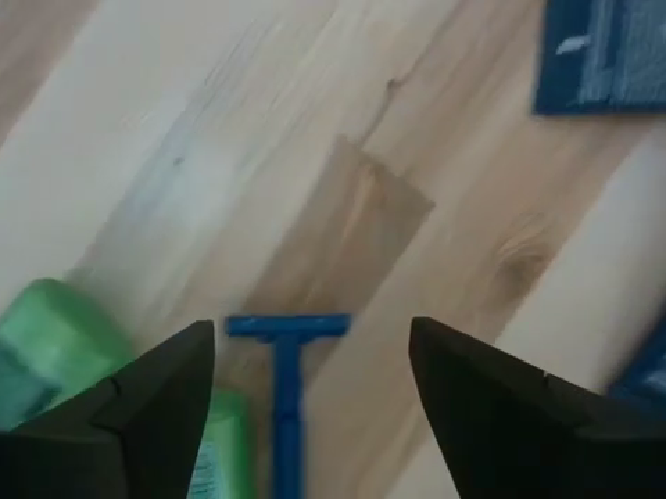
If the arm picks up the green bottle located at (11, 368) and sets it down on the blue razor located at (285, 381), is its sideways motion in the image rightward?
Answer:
Yes.
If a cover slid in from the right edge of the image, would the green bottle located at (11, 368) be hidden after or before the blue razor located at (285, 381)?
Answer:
After.
